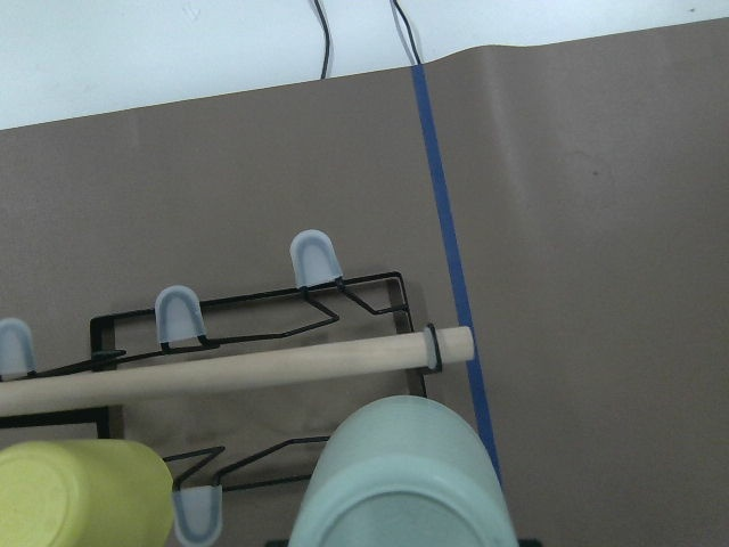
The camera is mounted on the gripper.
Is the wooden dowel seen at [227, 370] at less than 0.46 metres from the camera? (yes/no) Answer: Yes.
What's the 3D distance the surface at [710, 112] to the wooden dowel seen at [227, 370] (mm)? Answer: Straight line: 420 millimetres.
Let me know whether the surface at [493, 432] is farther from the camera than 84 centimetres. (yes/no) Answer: No.
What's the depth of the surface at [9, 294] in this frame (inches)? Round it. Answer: Roughly 16 inches from the viewpoint.
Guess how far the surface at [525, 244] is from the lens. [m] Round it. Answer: About 0.40 metres.
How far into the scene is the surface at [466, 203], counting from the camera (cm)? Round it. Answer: Close to 41 centimetres.
